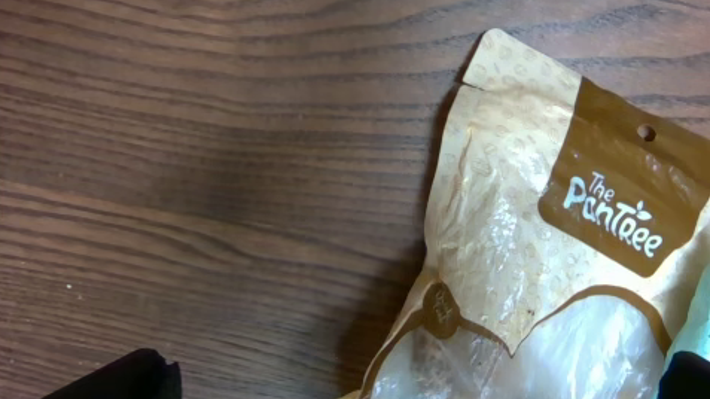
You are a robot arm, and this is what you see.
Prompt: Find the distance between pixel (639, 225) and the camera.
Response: roughly 17.8 cm

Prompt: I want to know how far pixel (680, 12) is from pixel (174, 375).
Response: roughly 21.8 cm

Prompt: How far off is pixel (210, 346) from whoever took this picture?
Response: roughly 22.8 cm

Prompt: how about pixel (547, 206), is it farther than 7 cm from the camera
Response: yes

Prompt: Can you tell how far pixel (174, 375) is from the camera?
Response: roughly 9.9 cm

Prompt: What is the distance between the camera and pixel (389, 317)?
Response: roughly 21.7 cm

